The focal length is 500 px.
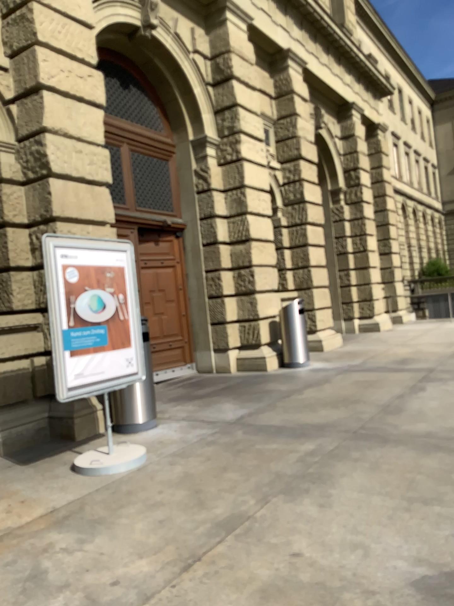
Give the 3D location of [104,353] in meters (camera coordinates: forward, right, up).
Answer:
(4.62, -1.13, -0.52)

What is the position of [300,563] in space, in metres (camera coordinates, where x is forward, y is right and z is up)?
(2.53, 0.38, -1.36)

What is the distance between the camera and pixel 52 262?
4184 millimetres

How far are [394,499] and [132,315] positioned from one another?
9.56 ft

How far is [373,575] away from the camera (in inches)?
93.1

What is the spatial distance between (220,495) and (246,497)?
20 centimetres

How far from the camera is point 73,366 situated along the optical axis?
4.29m

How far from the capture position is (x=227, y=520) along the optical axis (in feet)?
10.1

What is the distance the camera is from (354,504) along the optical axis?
312 cm

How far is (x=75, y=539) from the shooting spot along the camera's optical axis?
3.03m

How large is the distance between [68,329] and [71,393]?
0.55 meters

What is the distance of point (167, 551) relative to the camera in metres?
2.77

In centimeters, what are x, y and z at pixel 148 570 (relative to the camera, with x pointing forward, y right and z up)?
(260, -40, -143)

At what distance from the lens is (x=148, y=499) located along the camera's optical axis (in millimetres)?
3559

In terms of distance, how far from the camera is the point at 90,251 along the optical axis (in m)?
4.54
